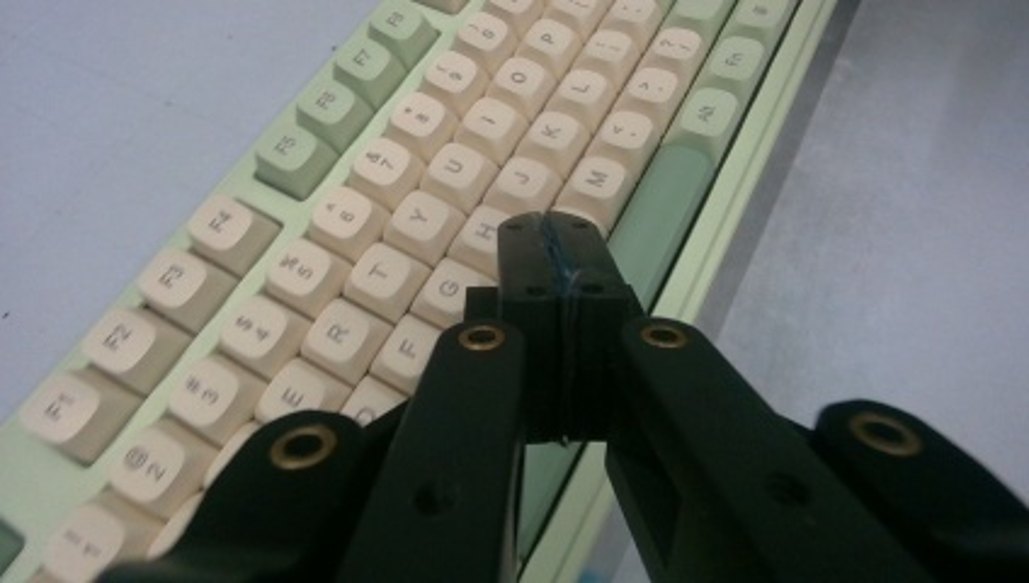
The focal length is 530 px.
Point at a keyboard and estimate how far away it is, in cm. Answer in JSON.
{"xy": [365, 219], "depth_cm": 14.3}
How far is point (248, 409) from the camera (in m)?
0.128
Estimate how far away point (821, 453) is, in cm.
6.4
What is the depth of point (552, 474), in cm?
11.8
